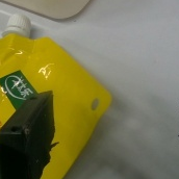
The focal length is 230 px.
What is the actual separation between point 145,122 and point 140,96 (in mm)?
20

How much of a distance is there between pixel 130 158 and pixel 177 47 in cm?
9.6

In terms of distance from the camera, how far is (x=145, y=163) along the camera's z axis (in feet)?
0.455

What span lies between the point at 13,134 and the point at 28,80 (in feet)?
0.367

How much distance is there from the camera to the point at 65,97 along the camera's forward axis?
0.531 ft

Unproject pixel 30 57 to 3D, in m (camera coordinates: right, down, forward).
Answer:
(-0.048, -0.026, 0.189)

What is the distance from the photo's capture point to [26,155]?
0.070 m

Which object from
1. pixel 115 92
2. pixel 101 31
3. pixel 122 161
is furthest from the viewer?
pixel 101 31

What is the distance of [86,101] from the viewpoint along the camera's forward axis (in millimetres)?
157

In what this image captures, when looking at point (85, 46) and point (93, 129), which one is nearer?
point (93, 129)

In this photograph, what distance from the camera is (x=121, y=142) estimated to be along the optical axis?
14.8 cm

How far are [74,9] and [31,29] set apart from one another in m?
0.047

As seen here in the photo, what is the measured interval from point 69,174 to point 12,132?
8.7 centimetres

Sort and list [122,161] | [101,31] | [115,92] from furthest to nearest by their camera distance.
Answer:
[101,31], [115,92], [122,161]

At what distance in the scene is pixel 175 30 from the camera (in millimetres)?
187

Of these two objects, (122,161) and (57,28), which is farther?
(57,28)

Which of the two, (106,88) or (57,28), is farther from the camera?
(57,28)

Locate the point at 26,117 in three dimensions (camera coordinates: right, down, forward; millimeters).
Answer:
(-21, 9, 77)

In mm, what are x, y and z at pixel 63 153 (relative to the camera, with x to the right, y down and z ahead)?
(-16, 41, 144)

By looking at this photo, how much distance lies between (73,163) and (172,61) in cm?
10.5

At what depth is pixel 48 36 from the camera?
21.2cm

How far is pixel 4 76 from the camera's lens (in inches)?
7.02

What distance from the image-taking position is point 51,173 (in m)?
0.138
